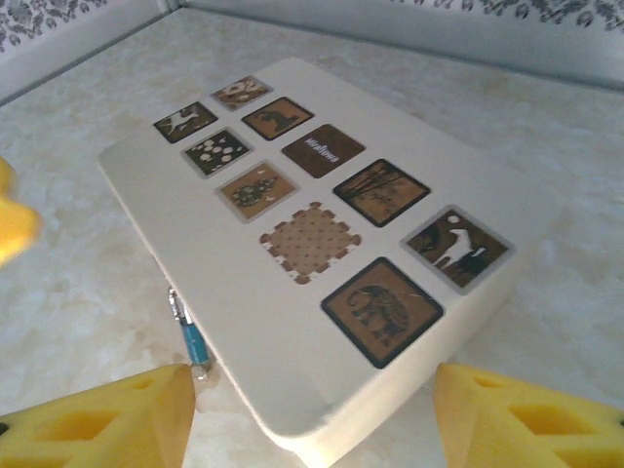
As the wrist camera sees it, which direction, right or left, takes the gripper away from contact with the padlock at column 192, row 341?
Right.
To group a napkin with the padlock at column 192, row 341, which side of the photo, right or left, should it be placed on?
Left.
